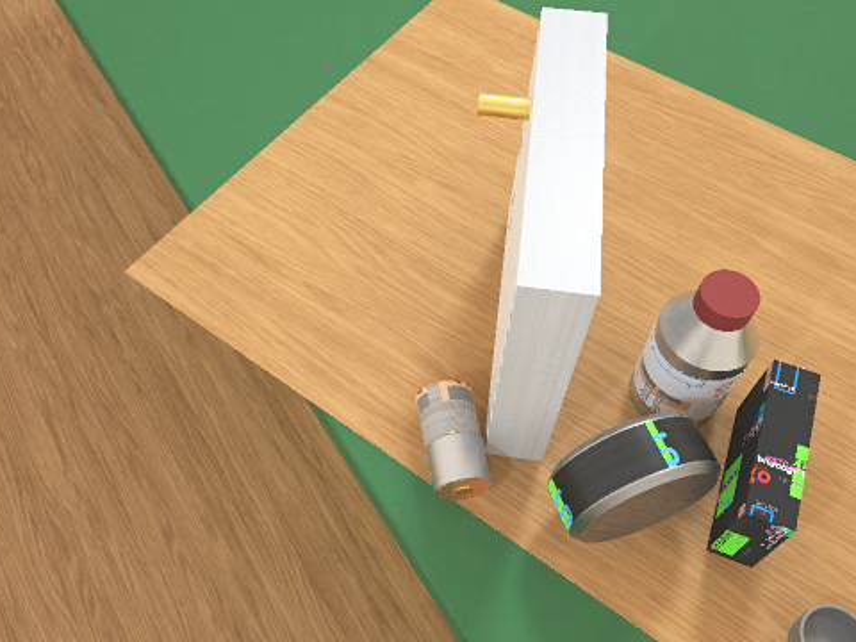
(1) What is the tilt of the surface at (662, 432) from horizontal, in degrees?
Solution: 12 degrees
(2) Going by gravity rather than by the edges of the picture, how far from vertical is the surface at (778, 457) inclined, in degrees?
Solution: 90 degrees
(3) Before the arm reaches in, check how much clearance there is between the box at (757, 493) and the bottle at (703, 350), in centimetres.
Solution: 1.2 cm
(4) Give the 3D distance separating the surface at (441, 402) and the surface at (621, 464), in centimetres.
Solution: 11.3 cm
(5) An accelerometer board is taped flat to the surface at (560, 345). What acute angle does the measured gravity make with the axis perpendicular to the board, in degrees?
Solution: 90 degrees
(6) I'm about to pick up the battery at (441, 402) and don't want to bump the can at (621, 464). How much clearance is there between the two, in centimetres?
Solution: 3.2 cm
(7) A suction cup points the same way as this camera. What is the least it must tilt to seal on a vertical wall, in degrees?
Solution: 57 degrees
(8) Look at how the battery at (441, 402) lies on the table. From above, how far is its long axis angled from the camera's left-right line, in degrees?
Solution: 80 degrees
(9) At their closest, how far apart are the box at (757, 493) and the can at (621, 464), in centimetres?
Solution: 1.2 cm
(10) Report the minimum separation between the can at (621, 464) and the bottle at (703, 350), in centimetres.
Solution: 2.0 cm
